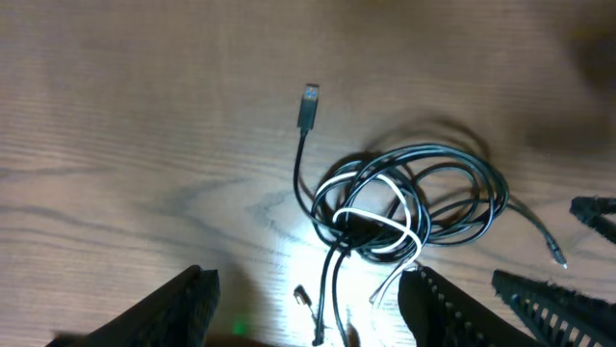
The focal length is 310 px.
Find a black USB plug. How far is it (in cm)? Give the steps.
Position in the image: (311, 93)
Opposite edges: (304, 134), (312, 83)
Size in pixels = √((312 - 304)² + (134 - 83)²) = 52 px
Actual size ≈ 4.8 cm
Depth = focal length · actual size / size in pixels = 310 · 4.8 / 52 = 28.6 cm
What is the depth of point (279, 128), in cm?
30.4
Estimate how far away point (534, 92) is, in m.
0.28
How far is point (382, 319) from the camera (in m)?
0.33
